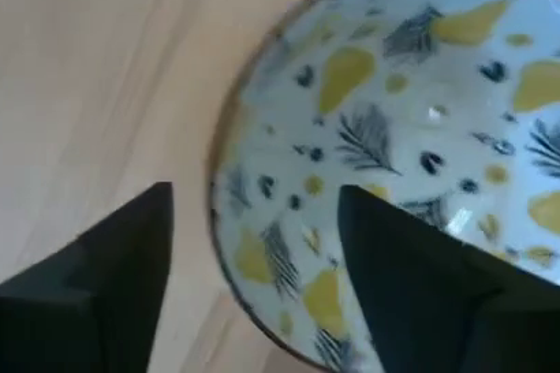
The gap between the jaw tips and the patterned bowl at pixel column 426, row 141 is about 9.1 cm.
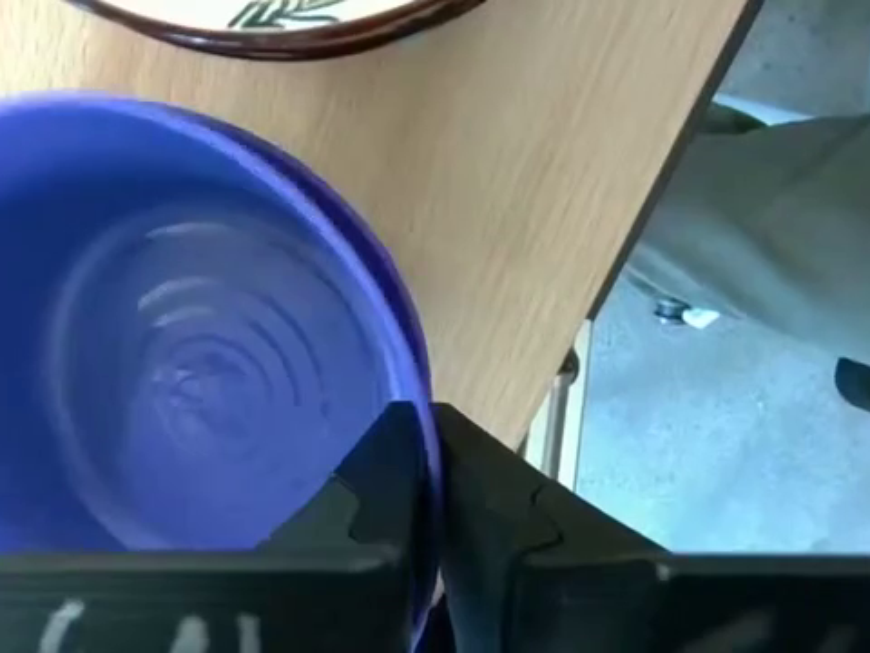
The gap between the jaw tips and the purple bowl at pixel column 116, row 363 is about 8.4 cm.
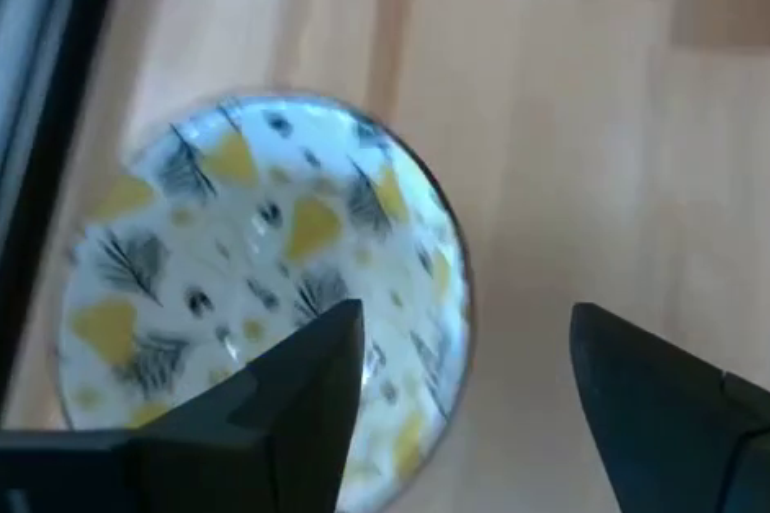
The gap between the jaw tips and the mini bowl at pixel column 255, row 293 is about 10.1 cm.
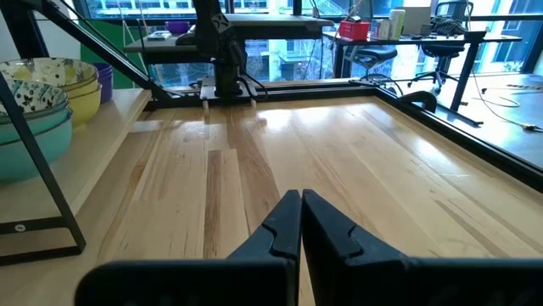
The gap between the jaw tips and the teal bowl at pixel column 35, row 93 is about 36.0 cm.
